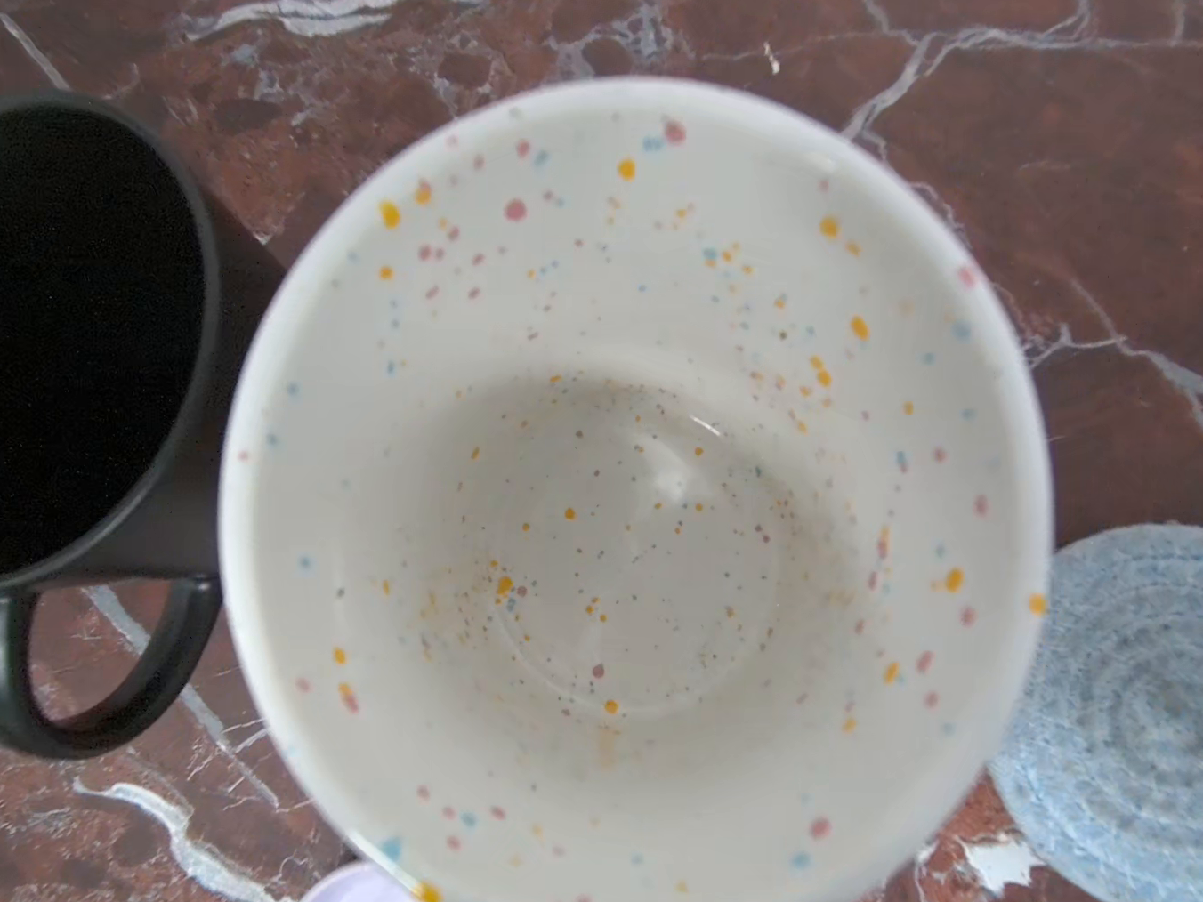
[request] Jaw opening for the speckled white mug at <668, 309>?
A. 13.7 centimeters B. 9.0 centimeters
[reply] B. 9.0 centimeters
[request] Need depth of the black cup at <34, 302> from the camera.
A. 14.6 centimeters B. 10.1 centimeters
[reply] A. 14.6 centimeters
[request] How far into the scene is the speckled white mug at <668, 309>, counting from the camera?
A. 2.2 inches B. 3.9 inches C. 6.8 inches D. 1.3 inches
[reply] B. 3.9 inches
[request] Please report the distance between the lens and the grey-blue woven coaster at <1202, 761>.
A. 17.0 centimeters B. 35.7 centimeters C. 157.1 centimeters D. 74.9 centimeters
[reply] A. 17.0 centimeters
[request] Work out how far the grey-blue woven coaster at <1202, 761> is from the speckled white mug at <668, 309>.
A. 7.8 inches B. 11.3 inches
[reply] A. 7.8 inches
